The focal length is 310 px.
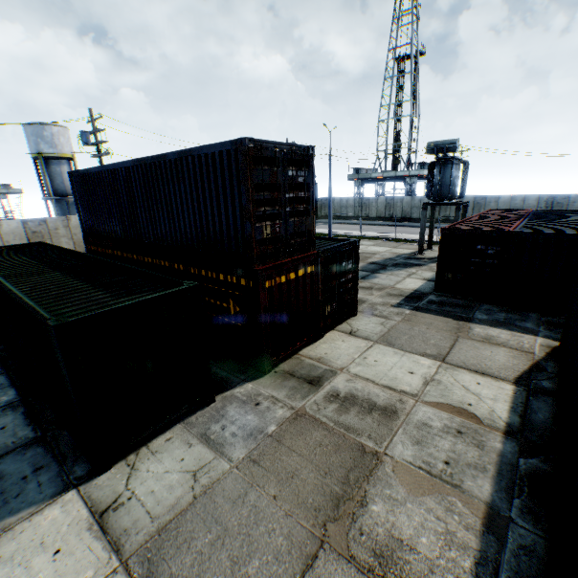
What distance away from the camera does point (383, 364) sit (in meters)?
8.73

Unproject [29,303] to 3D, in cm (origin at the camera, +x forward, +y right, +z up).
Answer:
(579, -482, -27)

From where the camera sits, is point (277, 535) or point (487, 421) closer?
point (277, 535)

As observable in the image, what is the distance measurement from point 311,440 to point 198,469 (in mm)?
2203

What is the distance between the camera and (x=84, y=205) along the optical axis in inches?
564

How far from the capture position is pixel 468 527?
4472 mm

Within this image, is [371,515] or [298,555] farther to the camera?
[371,515]

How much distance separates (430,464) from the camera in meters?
5.52

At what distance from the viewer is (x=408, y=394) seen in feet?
24.3

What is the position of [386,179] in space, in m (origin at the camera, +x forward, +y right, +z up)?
(52.41, 16.78, 18.87)

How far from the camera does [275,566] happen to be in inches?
164

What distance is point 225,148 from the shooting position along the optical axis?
7366 mm

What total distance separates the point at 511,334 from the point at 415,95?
173 feet

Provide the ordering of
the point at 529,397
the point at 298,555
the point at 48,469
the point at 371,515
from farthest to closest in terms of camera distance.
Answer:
the point at 529,397, the point at 48,469, the point at 371,515, the point at 298,555

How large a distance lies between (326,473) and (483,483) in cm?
265

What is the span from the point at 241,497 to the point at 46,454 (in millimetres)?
4204

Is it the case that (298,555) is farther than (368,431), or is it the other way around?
(368,431)

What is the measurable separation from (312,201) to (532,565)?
334 inches

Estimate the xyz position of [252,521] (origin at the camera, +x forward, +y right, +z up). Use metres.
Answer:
(4.74, -0.56, -3.59)

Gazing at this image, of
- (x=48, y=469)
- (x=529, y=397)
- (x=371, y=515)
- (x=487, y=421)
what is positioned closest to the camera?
(x=371, y=515)

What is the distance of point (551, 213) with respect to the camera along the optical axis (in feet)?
60.0

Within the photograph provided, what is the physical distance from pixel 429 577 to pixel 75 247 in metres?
26.3

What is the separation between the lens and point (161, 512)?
16.2ft
